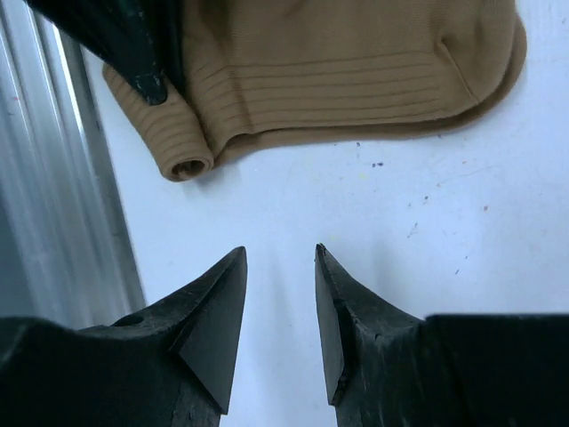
**Compared with the spot now at the image centre, does the small roll at (182, 156) slip out of the picture later or earlier when the camera turns right?**
earlier

**To stop the small roll at (182, 156) from being pushed sideways into the tan sock at (356, 62), which side of the small roll at (182, 156) should a stopper go on, left or right, as the camera sees it?**
right

